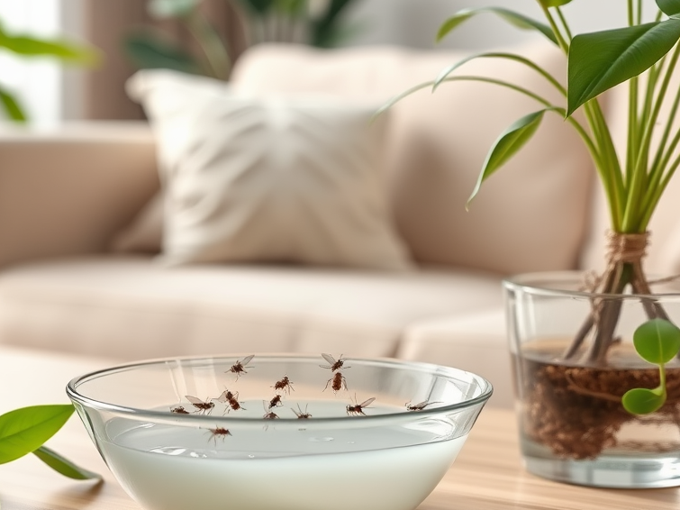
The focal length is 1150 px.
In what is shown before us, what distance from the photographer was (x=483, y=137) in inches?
84.0

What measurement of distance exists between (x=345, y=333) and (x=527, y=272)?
1.92 feet

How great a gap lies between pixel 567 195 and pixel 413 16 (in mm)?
1690

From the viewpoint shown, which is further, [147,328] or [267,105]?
[267,105]

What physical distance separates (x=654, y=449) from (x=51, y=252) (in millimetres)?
1665

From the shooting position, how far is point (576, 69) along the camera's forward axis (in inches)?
25.1

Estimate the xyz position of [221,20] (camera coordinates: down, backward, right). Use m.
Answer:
(-0.82, -3.99, -0.41)

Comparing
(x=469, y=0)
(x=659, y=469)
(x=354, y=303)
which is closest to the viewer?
(x=659, y=469)

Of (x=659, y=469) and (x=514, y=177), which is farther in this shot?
(x=514, y=177)

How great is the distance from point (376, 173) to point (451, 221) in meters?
0.17

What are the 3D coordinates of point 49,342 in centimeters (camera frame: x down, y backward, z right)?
(15, -196, -50)

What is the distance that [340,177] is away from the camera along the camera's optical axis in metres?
2.13

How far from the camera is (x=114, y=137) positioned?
2.40m

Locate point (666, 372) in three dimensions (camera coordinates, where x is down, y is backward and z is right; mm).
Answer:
(83, -818, 232)

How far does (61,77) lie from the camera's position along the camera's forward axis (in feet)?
11.9

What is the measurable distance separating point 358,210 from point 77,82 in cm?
180

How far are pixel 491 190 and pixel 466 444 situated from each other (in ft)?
3.97

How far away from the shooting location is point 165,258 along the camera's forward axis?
2171 mm

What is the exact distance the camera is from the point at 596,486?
83 cm

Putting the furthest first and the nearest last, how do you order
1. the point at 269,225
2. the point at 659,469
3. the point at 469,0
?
1. the point at 469,0
2. the point at 269,225
3. the point at 659,469

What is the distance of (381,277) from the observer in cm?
199

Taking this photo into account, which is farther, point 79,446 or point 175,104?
point 175,104

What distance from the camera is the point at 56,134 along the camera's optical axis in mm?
2326
